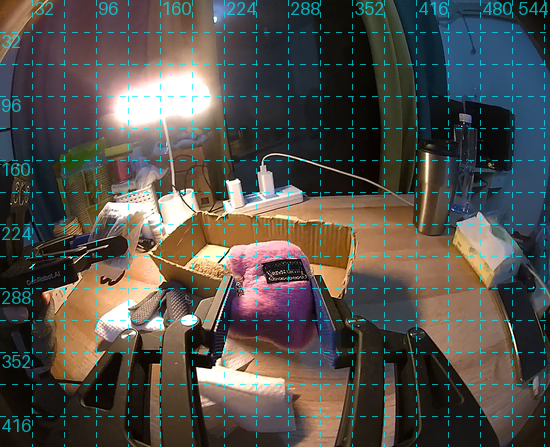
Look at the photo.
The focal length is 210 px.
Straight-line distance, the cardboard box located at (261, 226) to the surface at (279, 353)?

0.181 metres.

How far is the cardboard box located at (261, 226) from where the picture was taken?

0.315 metres.

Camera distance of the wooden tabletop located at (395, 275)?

0.254 metres.

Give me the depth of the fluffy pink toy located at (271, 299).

0.101 metres.

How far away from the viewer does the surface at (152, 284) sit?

0.300 metres.

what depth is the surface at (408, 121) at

0.708 metres.

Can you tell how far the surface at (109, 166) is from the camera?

0.372 metres.

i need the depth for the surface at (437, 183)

0.265 metres.

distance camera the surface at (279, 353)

0.188 metres.

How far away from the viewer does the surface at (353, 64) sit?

0.662 metres.

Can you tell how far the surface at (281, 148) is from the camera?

0.829 metres.

